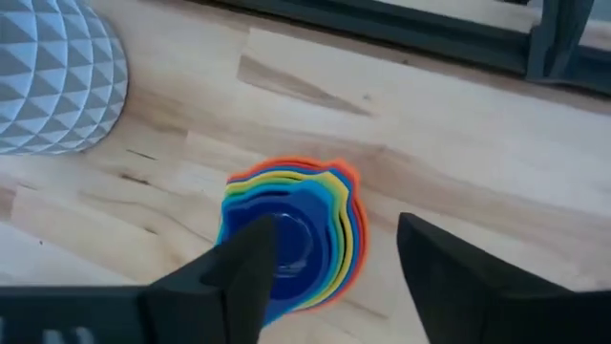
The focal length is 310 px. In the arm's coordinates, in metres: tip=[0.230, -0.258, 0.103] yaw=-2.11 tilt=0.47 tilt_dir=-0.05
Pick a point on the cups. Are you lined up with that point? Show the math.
Cups: at (290, 234)
Where the gripper would land: (351, 217)
Error right in the image ≈ -0.027 m
Error up in the image ≈ -0.007 m
Image right, in the arm's axes = (cos(yaw), sin(yaw)) = (cos(-2.11), sin(-2.11)) = (-0.513, -0.858)
Image up, in the arm's axes = (-sin(yaw), cos(yaw)) = (0.858, -0.513)
Move = error right × image right + error up × image up = -0.027 × (-0.513, -0.858) + (-0.007) × (0.858, -0.513) = (0.008, 0.027) m
Goal = tip + move = (0.230, -0.258) + (0.008, 0.027) = (0.238, -0.231) m
Length of the move = √(0.008² + 0.027²) = 0.028 m
Lined up (within 0.02 m)? 0.028 ≥ 0.02, so no
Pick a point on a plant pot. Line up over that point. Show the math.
Plant pot: at (57, 81)
Where the gripper would land: (351, 217)
Error right in the image ≈ -0.185 m
Error up in the image ≈ 0.082 m
Image right, in the arm's axes = (cos(yaw), sin(yaw)) = (cos(-2.11), sin(-2.11)) = (-0.513, -0.858)
Image up, in the arm's axes = (-sin(yaw), cos(yaw)) = (0.858, -0.513)
Move = error right × image right + error up × image up = -0.185 × (-0.513, -0.858) + 0.082 × (0.858, -0.513) = (0.165, 0.117) m
Goal = tip + move = (0.230, -0.258) + (0.165, 0.117) = (0.395, -0.141) m
Length of the move = √(0.165² + 0.117²) = 0.202 m
Already lined up (within 0.02 m)? 0.202 ≥ 0.02, so no
